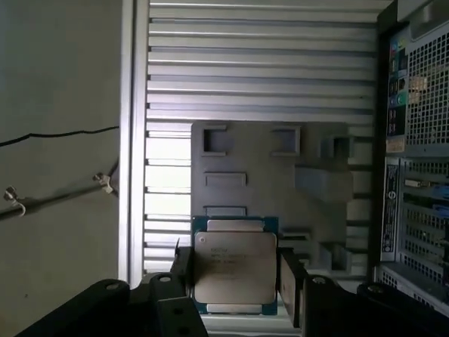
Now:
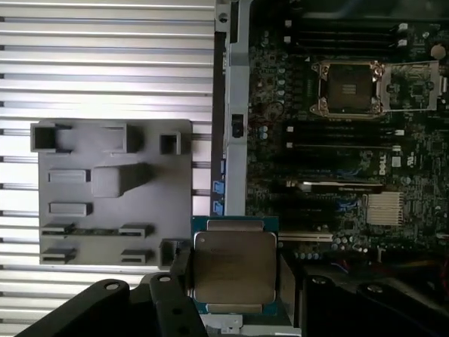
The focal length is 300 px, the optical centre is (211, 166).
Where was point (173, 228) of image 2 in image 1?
[330, 232]
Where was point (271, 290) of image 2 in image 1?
on the gripper
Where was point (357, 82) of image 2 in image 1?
out of view
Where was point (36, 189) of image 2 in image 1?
[187, 192]
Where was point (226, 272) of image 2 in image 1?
moved
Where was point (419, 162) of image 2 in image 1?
out of view
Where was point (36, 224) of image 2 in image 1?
[185, 229]
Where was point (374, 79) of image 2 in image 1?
out of view
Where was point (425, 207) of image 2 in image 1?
out of view
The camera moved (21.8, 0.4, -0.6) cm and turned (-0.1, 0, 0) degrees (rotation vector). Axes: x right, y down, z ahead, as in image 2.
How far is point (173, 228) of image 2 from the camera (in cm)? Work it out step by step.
Same point in image 1: (330, 232)
Lens distortion: small
With the camera's turn undone = (330, 232) rotated by (0.1, 0, 0) degrees = (330, 231)
Shift in x = 330 - 173 = 157 px
Pixels from centre = 330 - 211 = 119 px
Depth = (focal length · move right - pixels from centre · move ahead) / shift = (300 · 21.8 - 119 · (-0.6)) / 157 = (6540 - (-71.4)) / 157 = 6611.4 / 157 = 42.1 cm
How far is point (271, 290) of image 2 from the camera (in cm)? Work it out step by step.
Same point in image 1: it moves with the camera, so can't triangulate
Depth by eye ≈ 15.6 cm
